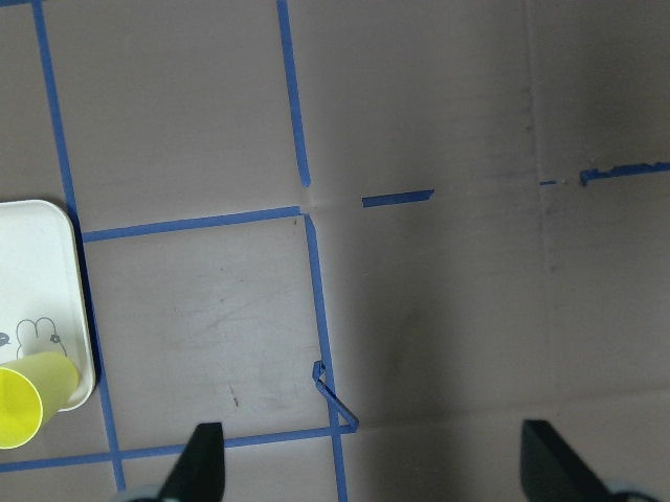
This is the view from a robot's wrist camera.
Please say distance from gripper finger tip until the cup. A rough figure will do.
0.40 m
